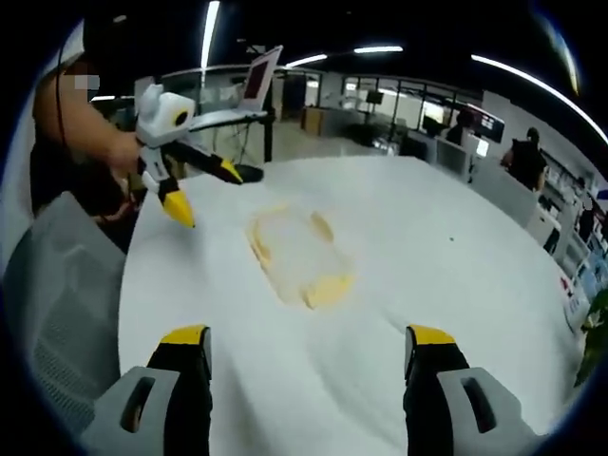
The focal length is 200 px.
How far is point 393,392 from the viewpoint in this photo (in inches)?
5.51

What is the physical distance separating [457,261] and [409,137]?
4733 mm

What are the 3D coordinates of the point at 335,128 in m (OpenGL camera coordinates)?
(0.725, 2.716, -4.671)

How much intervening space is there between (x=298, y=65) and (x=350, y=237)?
6331mm

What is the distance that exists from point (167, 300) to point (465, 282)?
1.486 ft

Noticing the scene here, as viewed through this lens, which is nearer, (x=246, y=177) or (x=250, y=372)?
(x=250, y=372)

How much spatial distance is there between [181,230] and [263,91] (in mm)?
500

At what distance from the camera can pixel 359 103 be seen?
15.461 ft

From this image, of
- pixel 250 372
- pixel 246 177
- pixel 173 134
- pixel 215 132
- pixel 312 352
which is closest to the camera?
pixel 250 372

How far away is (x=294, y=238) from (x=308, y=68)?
20.845 ft

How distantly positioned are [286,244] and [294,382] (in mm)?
197

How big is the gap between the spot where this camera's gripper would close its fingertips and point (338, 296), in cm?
11.5

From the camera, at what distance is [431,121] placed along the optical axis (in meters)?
3.637

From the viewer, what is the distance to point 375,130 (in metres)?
4.542

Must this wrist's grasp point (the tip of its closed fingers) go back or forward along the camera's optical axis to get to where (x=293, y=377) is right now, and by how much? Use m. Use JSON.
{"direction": "forward", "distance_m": 0.028}

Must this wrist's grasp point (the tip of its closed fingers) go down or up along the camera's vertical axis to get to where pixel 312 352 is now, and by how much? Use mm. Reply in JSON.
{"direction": "down", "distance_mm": 65}

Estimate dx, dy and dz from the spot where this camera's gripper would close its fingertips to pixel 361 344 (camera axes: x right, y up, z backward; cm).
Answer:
(4.6, -6.3, -6.0)

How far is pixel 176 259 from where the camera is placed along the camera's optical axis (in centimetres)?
25.3

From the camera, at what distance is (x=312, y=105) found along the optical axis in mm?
5072

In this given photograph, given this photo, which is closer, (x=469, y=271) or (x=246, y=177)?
(x=469, y=271)

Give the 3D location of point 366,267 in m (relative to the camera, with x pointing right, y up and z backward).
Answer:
(0.084, -0.049, -0.280)

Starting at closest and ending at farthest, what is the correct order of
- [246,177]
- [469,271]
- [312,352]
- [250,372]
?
[250,372] < [312,352] < [469,271] < [246,177]

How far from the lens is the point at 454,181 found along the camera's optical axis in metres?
0.740

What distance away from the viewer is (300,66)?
436.3 cm

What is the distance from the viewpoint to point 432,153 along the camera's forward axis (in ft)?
11.259

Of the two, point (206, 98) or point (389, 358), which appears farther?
point (206, 98)

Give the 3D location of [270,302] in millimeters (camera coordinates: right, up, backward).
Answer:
(-44, -80, -223)
